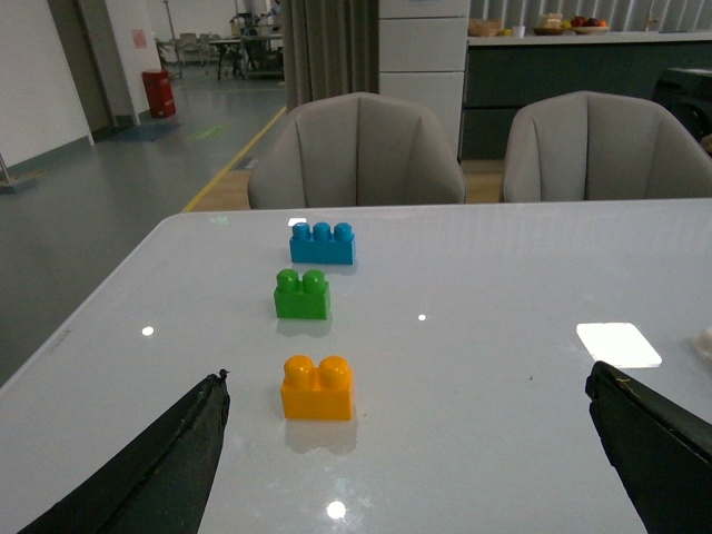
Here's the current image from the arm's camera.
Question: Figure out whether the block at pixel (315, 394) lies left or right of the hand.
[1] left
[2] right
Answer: 1

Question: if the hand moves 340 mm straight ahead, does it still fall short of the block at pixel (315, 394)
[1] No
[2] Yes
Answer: 1

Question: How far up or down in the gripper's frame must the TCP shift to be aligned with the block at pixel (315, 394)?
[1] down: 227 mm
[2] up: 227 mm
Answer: 1

